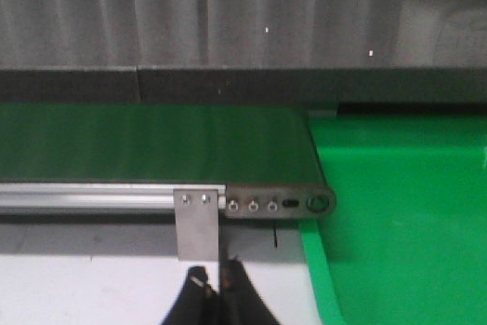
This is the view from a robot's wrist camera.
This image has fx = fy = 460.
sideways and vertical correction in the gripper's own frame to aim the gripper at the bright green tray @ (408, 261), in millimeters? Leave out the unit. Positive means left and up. (-153, -121)
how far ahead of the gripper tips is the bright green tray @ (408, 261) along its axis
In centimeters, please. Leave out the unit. 21.9
